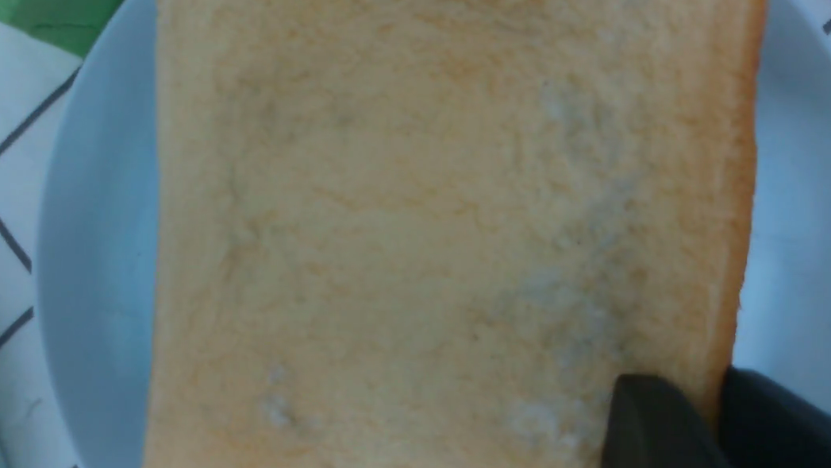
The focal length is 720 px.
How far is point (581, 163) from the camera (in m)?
0.110
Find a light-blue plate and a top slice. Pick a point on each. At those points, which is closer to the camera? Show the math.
Light-blue plate: pixel (809, 192), depth ~ 16.4 cm
Top slice: pixel (412, 231), depth ~ 11.5 cm
Compare the depths: 11.5 < 16.4
Closer to the camera: top slice
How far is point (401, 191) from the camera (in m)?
0.115
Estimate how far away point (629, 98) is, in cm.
10.8
